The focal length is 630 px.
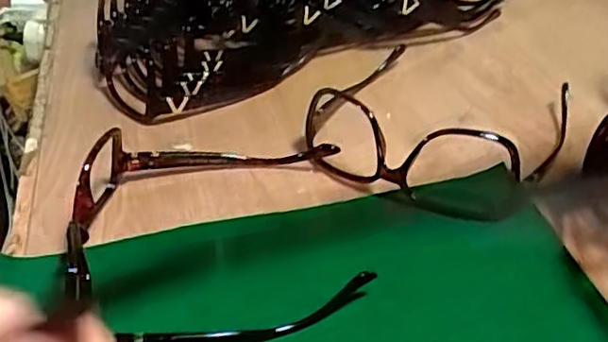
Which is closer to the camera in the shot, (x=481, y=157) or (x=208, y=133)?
(x=481, y=157)

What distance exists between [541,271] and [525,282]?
1.2 centimetres

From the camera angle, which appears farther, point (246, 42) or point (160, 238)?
point (246, 42)

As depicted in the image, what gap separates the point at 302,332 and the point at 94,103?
27.7 cm

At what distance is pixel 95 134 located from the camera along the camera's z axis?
0.505m

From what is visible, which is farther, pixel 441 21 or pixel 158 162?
pixel 441 21

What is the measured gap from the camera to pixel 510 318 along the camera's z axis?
30.3 cm

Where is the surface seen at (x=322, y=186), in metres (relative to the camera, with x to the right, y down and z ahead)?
(0.011, 0.010, 0.389)

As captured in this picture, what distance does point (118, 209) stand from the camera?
0.374 m

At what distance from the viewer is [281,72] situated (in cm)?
48.8

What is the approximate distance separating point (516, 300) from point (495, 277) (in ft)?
0.059

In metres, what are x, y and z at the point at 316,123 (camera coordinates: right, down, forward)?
(0.009, -0.033, 0.429)

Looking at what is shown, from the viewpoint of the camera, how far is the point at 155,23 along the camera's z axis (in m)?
0.484

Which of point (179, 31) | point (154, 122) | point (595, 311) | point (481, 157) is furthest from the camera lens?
point (179, 31)

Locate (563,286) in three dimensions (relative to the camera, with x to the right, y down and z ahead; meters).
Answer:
(0.130, 0.058, 0.315)

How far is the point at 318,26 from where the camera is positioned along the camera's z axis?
1.638ft

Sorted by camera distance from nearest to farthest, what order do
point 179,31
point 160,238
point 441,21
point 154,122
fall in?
1. point 160,238
2. point 154,122
3. point 179,31
4. point 441,21

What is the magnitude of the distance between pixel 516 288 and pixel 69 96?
13.92 inches

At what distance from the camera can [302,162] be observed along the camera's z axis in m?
0.399

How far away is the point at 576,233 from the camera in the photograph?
1.162ft

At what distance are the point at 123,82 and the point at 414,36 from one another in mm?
246

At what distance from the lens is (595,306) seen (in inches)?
12.22

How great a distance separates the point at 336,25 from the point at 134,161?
225mm
